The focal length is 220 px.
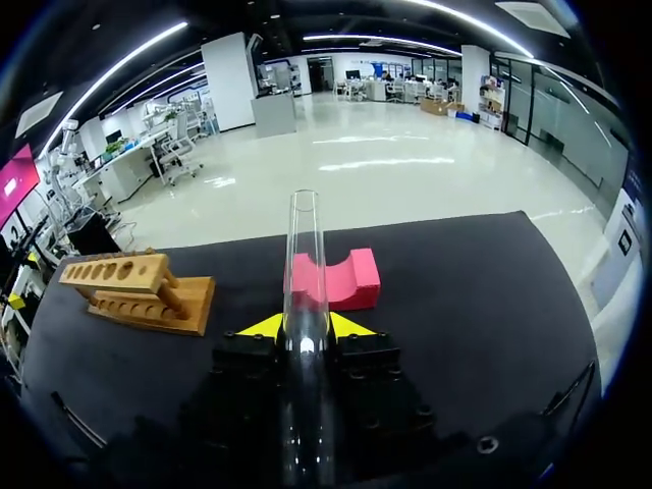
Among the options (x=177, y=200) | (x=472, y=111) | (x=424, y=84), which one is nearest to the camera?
(x=177, y=200)

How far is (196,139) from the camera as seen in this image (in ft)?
13.771

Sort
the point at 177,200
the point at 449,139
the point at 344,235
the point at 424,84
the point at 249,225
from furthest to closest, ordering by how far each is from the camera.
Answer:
the point at 424,84 → the point at 449,139 → the point at 177,200 → the point at 249,225 → the point at 344,235

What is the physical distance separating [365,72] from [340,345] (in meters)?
7.118

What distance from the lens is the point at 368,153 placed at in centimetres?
246.0

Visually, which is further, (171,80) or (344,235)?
(171,80)

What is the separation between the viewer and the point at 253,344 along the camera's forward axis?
0.074 metres

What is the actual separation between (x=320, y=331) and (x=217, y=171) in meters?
2.900

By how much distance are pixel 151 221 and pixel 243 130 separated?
121.49 inches

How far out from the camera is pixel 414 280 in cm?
20.3

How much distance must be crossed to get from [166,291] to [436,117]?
18.287 feet

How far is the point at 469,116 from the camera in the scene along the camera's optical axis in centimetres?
379.0

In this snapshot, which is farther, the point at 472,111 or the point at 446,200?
the point at 472,111

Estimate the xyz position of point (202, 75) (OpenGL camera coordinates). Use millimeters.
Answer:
(-2921, 4273, -3918)

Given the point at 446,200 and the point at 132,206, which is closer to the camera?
the point at 446,200

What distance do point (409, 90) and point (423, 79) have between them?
72.7cm

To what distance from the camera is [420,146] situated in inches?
101.54

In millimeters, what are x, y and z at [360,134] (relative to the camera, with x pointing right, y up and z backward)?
(720, 1564, -2972)

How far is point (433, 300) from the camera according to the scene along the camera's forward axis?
0.598 feet

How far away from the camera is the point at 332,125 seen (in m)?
3.403

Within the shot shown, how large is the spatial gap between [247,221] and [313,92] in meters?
5.626

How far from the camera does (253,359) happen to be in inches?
2.69

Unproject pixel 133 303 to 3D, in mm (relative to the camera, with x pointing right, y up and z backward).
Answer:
(-221, -81, -188)
